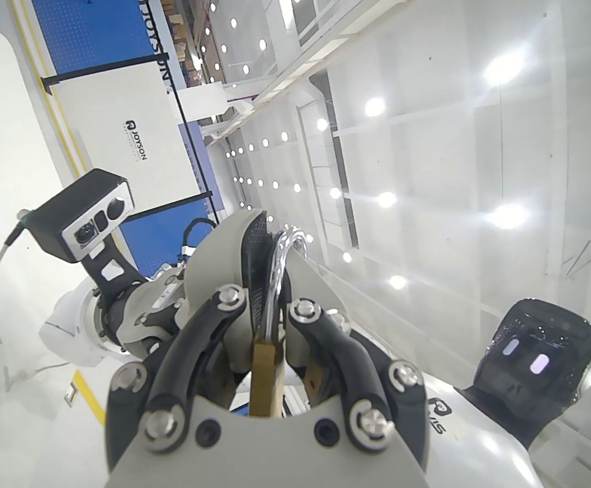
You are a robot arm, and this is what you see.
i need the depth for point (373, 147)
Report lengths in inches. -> Roughly 159.2 in.
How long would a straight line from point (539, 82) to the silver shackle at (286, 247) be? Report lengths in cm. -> Roughly 306.2 cm.
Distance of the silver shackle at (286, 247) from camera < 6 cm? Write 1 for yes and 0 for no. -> 0
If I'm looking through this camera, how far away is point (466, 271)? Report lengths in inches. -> Roughly 138.6 in.
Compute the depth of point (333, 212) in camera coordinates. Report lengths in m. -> Roughly 5.693 m.
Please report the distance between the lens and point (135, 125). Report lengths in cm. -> Roughly 179.6 cm.
